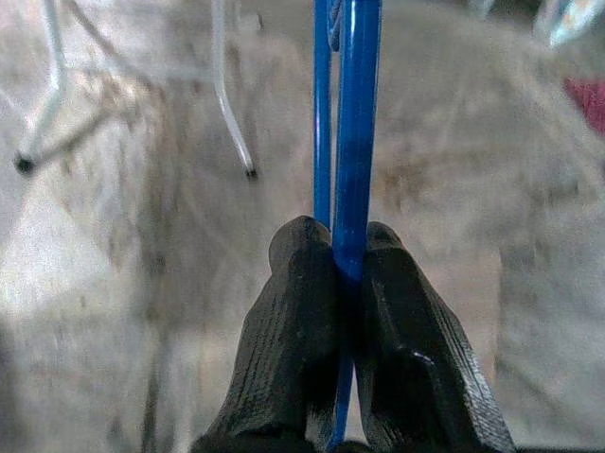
[request] Is the surface at 542,372 at less than 620 millimetres from the camera?
[reply] no
[request] How far from the camera would you say the surface at 545,344 is? Answer in a sentence.
[reply] Looking through the camera, the surface at 545,344 is about 884 millimetres away.
[request] What depth does the camera see the surface at 164,223 at? Answer in a sentence.
[reply] The surface at 164,223 is at a depth of 832 millimetres.
[request] What depth would a depth sensor at the camera report for the surface at 275,253? Answer in a sentence.
[reply] The estimated depth of the surface at 275,253 from the camera is 83 millimetres.
